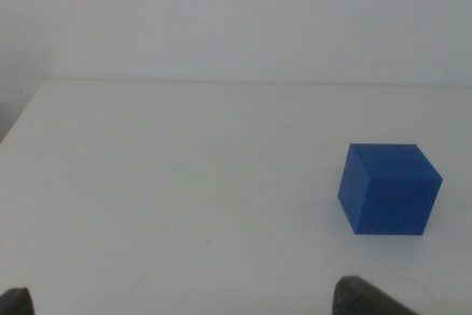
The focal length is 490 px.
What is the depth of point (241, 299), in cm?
31.1
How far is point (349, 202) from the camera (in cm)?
37.7
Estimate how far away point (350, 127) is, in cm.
51.4
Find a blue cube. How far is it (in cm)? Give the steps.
Pixel: (389, 190)
Opposite edges: (339, 189), (439, 189)
Apparent size = 439 − 339 = 100 px
Real size ≈ 7.3 cm
Distance = focal length × real size ÷ apparent size = 490 × 7.3 ÷ 100 = 35.8 cm
